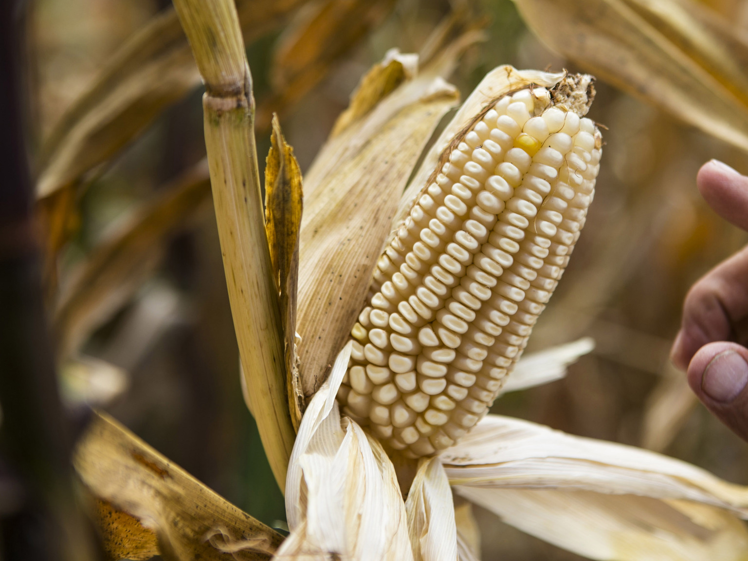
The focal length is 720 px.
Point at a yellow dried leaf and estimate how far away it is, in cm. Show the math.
Pixel: (285, 252)
Edges: (274, 114), (296, 428)
Size in the image = √((296 − 274)² + (428 − 114)²) = 315 px
True size ≈ 9.2 cm
Distance from the camera = focal length × true size / size in the image = 720 × 9.2 / 315 = 21.0 cm
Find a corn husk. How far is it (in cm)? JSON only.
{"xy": [604, 477], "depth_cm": 26.8}
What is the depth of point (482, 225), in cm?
21.6
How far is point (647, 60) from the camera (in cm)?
31.2
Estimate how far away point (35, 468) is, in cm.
15.9
